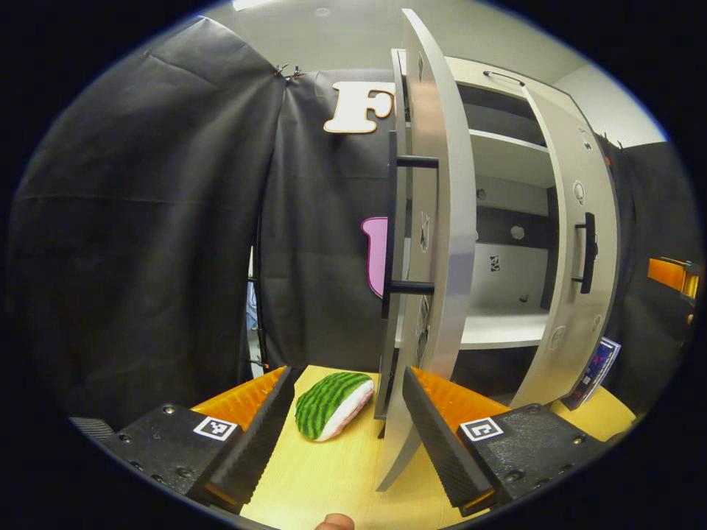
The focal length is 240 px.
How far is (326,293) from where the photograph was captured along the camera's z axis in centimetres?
74.3

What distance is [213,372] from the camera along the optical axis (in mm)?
489

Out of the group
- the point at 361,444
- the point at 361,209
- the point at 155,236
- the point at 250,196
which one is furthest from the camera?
the point at 361,209

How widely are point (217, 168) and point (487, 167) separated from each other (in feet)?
2.227

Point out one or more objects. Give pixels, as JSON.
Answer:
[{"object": "wooden table", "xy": [330, 478]}]

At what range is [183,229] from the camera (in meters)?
0.404

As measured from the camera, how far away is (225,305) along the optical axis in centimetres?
55.1

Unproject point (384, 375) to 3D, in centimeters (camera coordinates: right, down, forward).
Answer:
(5.5, 22.4, 37.9)

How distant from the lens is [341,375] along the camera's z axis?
562 millimetres

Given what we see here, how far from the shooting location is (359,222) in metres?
0.695

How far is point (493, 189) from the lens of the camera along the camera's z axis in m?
0.556

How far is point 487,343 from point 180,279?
24.68 inches

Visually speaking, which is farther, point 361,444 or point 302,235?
point 302,235

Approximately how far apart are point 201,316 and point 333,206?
0.514 m

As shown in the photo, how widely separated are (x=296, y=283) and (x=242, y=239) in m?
0.235

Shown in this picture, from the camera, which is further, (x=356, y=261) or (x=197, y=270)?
(x=356, y=261)

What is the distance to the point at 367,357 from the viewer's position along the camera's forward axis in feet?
2.453

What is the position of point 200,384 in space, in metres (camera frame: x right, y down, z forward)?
(-0.382, 0.339, 0.426)
